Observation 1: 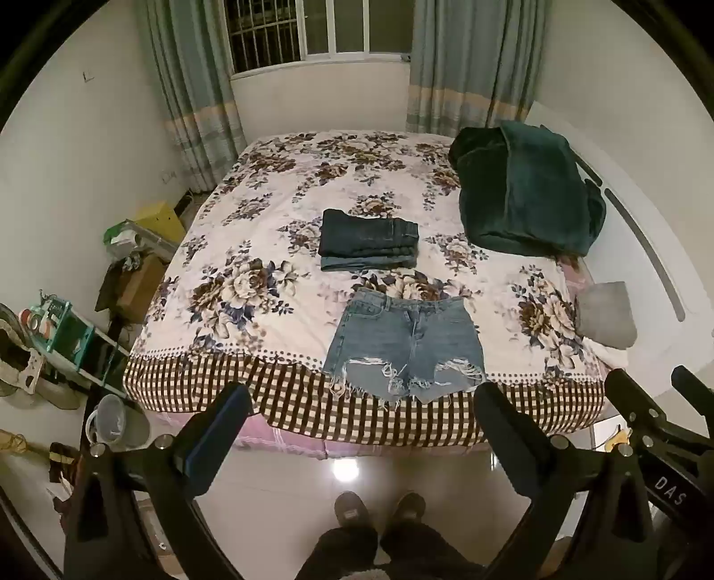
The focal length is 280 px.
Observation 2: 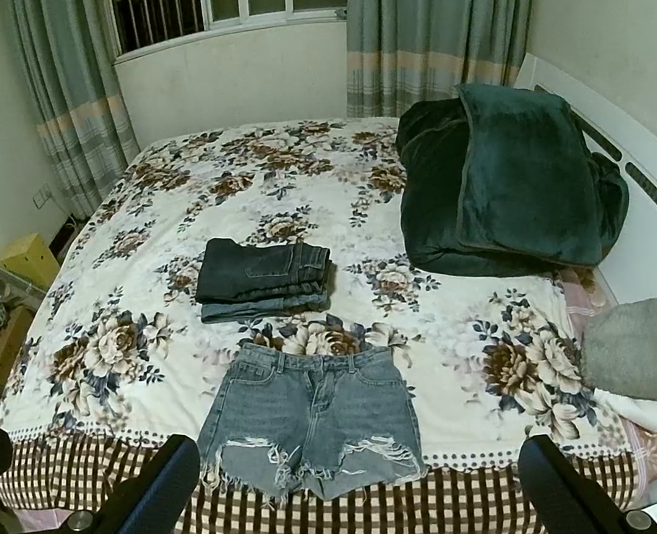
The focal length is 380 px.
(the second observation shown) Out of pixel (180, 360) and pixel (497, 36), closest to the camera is pixel (180, 360).
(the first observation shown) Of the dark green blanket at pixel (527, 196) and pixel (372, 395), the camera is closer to pixel (372, 395).
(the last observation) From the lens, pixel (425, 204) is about 40.9 in away.
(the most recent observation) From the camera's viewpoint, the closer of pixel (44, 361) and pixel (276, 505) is pixel (276, 505).
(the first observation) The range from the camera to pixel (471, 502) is 33.5 in.
